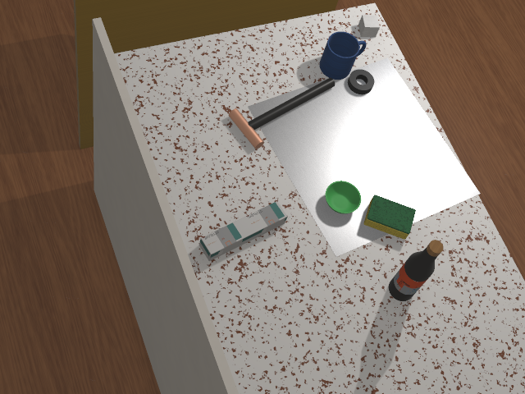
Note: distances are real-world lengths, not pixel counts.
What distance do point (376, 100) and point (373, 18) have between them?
24.0cm

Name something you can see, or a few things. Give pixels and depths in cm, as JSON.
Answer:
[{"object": "bowl", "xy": [343, 197], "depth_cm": 200.6}, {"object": "hammer", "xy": [276, 112], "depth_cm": 206.4}]

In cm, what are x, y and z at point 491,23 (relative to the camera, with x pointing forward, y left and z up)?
(333.8, -90.8, 68.7)

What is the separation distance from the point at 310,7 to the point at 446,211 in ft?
2.738

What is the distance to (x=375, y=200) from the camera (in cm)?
197.9

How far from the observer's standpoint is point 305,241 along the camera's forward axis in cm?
193.8

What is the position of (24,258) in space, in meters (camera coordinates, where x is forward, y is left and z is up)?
(2.546, 0.720, -0.187)

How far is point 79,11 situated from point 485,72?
5.505 feet

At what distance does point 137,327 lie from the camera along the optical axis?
8.220 ft

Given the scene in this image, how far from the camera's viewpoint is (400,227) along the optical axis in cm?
195.6

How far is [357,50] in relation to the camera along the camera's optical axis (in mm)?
2134

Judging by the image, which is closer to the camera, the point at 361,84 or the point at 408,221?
the point at 408,221

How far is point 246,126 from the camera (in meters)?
2.027

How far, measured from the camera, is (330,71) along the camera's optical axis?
7.063 ft

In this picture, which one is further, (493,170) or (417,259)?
(493,170)

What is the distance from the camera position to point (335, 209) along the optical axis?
1958mm

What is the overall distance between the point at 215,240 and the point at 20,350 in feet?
2.889

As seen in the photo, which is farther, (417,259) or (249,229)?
(249,229)
